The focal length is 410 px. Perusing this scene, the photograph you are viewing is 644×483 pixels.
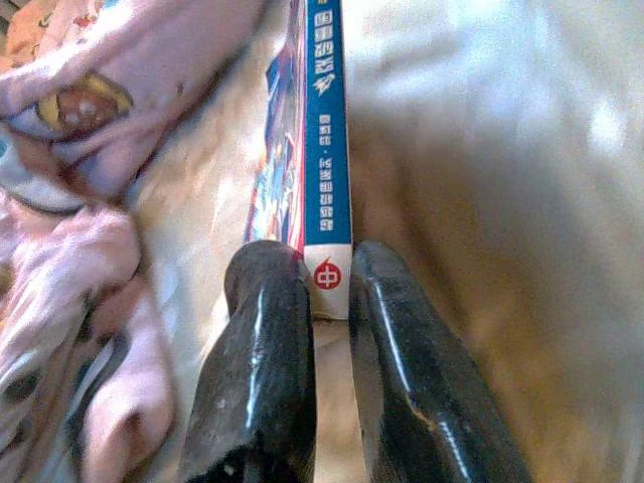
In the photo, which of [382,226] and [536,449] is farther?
[382,226]

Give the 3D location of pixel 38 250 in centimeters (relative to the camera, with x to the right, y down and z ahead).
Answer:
(-16.6, 0.7, 24.2)

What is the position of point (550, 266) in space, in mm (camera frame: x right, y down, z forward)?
(75, 9, 127)

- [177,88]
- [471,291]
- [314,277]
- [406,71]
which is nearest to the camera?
[314,277]

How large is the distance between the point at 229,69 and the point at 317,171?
288 mm

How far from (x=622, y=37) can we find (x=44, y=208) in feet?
1.21

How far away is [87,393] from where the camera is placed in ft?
0.67

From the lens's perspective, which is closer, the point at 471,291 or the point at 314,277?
the point at 314,277

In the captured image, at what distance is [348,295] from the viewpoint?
8.9cm

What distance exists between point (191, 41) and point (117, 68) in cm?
6.2

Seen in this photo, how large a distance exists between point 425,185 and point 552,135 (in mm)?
50

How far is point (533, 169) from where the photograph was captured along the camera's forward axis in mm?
142

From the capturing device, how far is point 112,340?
226 mm

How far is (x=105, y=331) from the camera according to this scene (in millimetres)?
229

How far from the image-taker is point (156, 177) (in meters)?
0.35

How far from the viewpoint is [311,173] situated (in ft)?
0.32

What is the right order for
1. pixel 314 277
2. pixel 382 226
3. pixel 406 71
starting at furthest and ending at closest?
1. pixel 406 71
2. pixel 382 226
3. pixel 314 277

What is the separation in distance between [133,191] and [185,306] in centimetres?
16.0

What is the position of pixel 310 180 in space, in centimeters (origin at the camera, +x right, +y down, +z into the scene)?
(-0.1, -1.4, 9.8)

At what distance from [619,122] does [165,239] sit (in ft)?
0.88

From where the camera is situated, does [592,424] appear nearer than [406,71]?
Yes

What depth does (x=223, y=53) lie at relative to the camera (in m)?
0.34

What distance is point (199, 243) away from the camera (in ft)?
0.87
